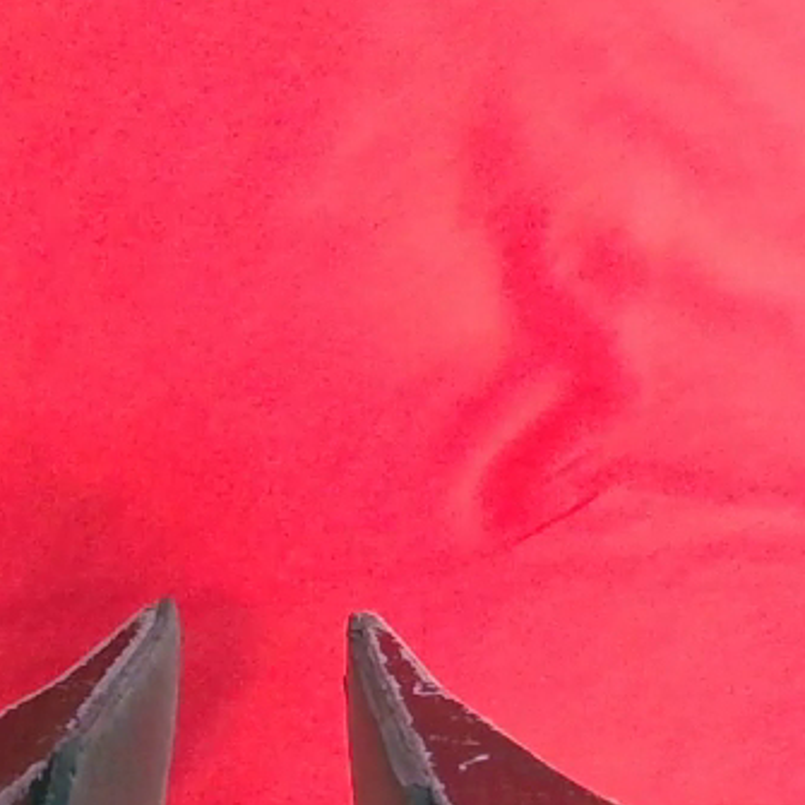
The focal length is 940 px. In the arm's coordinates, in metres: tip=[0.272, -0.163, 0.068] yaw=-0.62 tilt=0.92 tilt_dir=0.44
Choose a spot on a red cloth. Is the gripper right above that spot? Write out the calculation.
Red cloth: at (575, 306)
Where the gripper would land: (122, 575)
Offset right in the image ≈ 0.130 m
Offset up in the image ≈ 0.063 m
Image right, in the arm's axes = (cos(yaw), sin(yaw)) = (cos(-0.62), sin(-0.62)) = (0.814, -0.581)
Image up, in the arm's axes = (-sin(yaw), cos(yaw)) = (0.581, 0.814)
Move = offset right × image right + offset up × image up = 0.130 × (0.814, -0.581) + 0.063 × (0.581, 0.814) = (0.142, -0.024) m
Goal = tip + move = (0.272, -0.163) + (0.142, -0.024) = (0.414, -0.187) m
Length of the move = √(0.142² + (-0.024)²) = 0.144 m
Lined up (within 0.02 m)? 0.144 ≥ 0.02, so no
